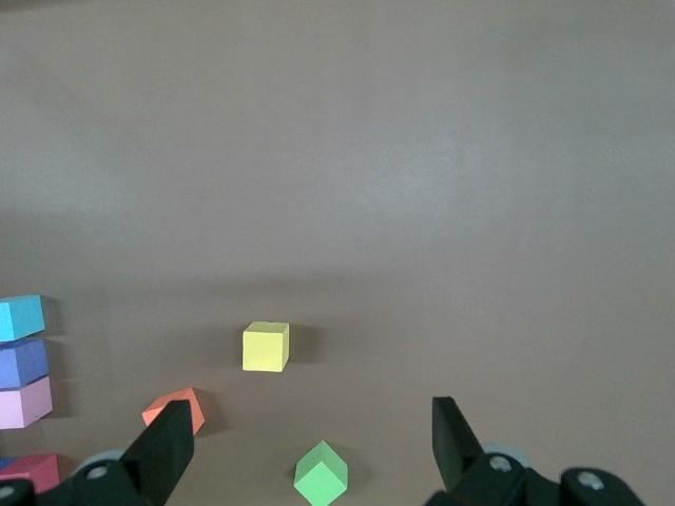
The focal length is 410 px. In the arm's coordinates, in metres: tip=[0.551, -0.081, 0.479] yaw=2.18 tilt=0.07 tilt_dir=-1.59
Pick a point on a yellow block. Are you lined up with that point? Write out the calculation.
Yellow block: pixel (266, 337)
Where the gripper would land: (348, 269)
Gap right in the image ≈ -0.118 m
Gap up in the image ≈ -0.093 m
Image right, in the arm's axes = (cos(yaw), sin(yaw)) = (cos(2.18), sin(2.18)) = (-0.572, 0.820)
Image up, in the arm's axes = (-sin(yaw), cos(yaw)) = (-0.820, -0.572)
Move = gap right × image right + gap up × image up = -0.118 × (-0.572, 0.820) + (-0.093) × (-0.820, -0.572) = (0.144, -0.044) m
Target = tip + move = (0.551, -0.081) + (0.144, -0.044) = (0.695, -0.125) m
Distance to move = √(0.144² + (-0.044)²) = 0.151 m
Lined up (within 0.02 m)? 0.151 ≥ 0.02, so no
